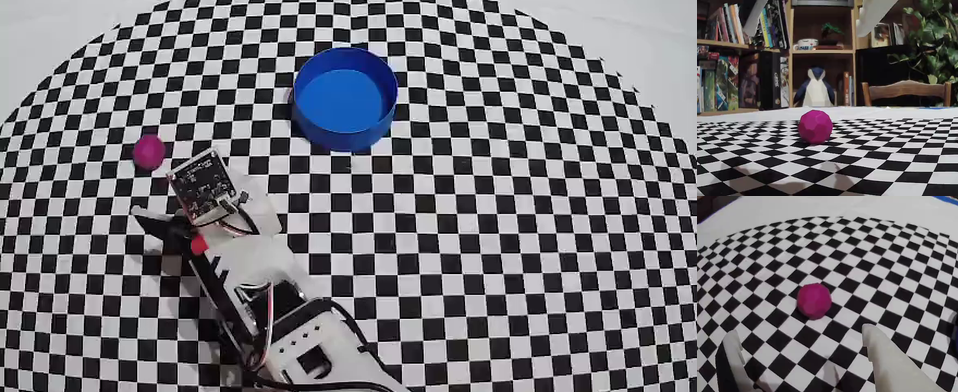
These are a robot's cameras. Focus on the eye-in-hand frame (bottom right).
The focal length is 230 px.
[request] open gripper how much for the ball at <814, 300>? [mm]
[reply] Approximately 34 mm
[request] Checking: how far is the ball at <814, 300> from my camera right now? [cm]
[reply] Approximately 20.3 cm
